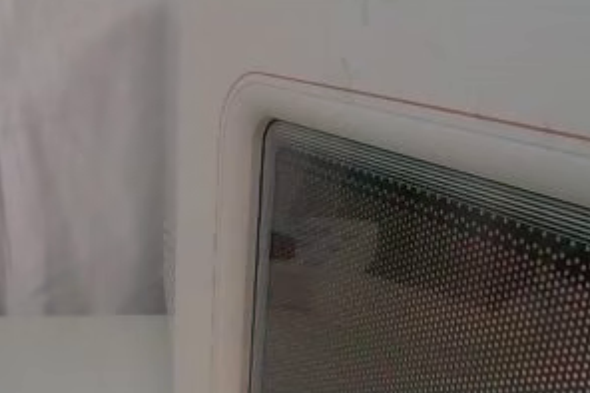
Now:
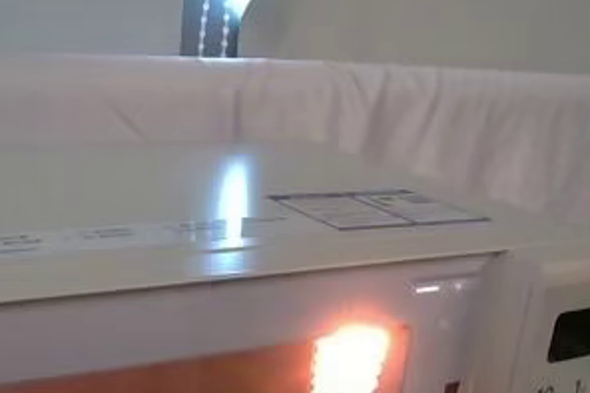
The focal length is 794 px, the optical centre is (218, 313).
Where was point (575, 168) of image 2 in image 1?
out of view
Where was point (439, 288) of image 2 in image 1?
out of view
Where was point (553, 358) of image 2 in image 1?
out of view
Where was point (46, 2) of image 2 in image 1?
out of view
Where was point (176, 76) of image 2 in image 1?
out of view
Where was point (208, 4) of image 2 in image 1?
out of view
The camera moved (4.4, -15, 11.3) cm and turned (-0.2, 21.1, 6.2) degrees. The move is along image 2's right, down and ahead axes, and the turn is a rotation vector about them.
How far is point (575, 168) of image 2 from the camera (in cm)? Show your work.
Same point in image 1: out of view, so can't triangulate
Depth ≈ 81.1 cm
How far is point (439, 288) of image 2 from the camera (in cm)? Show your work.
Same point in image 1: out of view, so can't triangulate
Depth ≈ 32.6 cm
